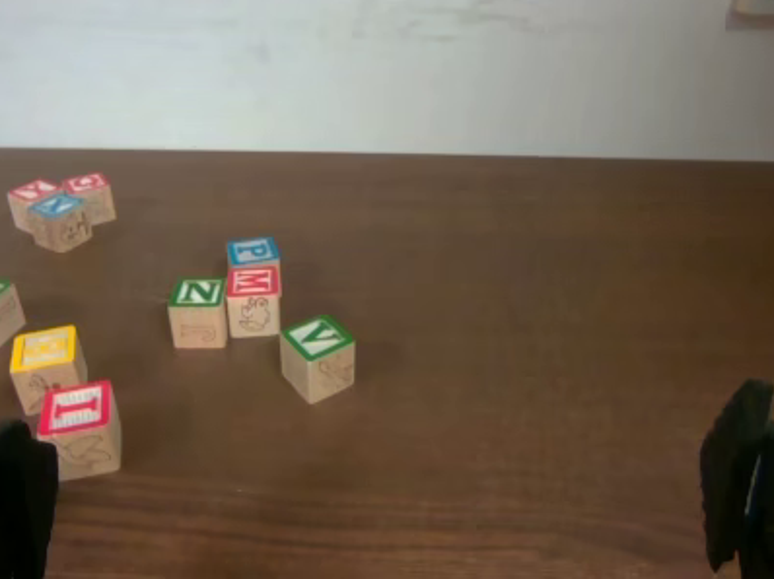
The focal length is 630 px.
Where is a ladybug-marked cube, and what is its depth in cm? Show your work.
Location: (316, 344)
Opposite edges: (282, 374), (353, 341)
Apparent span = √((353 - 282)² + (374 - 341)²) = 78 px
True span ≈ 4.4 cm
Depth = focal length · true span / apparent span = 630 · 4.4 / 78 = 35.5 cm
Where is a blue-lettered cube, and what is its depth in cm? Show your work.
Location: (61, 226)
Opposite edges: (34, 234), (86, 212)
Apparent span = √((86 - 34)² + (234 - 212)²) = 56 px
True span ≈ 4.0 cm
Depth = focal length · true span / apparent span = 630 · 4.0 / 56 = 45.0 cm
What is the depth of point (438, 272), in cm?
44.4
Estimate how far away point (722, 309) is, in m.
0.41
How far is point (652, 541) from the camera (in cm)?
26.7
